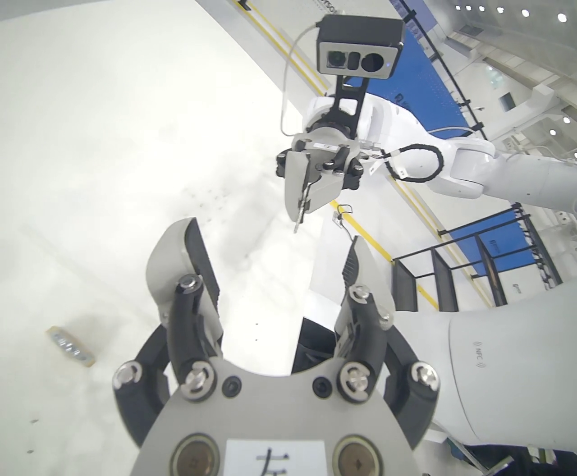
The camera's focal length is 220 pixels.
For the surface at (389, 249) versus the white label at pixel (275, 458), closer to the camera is the white label at pixel (275, 458).
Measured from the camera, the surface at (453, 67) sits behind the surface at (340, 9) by 64 in.
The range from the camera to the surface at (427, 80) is 89 in.
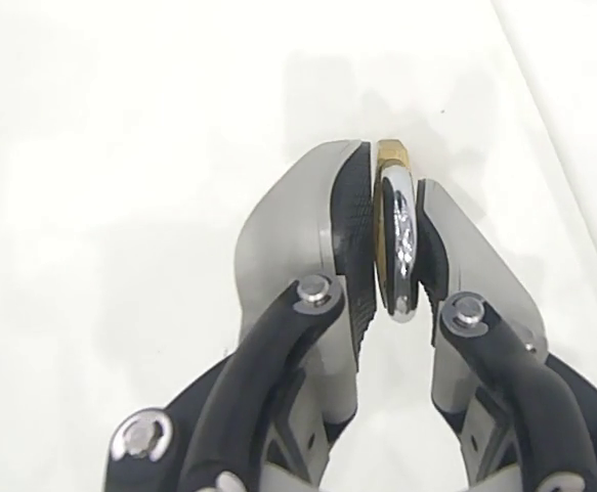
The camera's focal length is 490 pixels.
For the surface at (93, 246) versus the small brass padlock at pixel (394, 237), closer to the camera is the small brass padlock at pixel (394, 237).
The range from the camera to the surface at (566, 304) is 6 in.
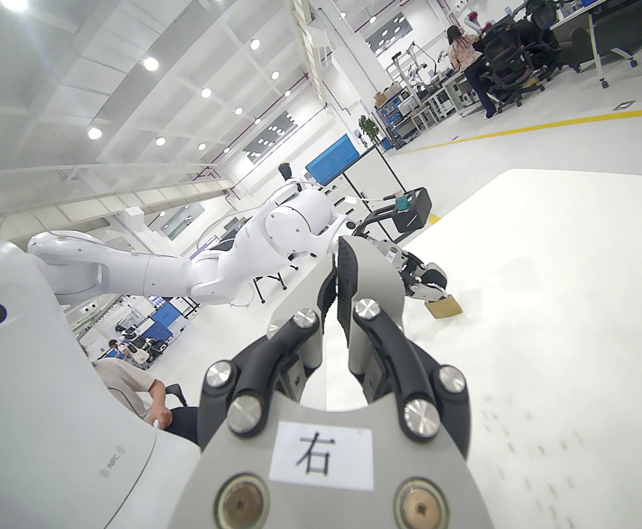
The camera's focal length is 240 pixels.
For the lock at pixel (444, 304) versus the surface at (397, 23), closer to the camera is the lock at pixel (444, 304).
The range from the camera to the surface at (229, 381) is 3 in.
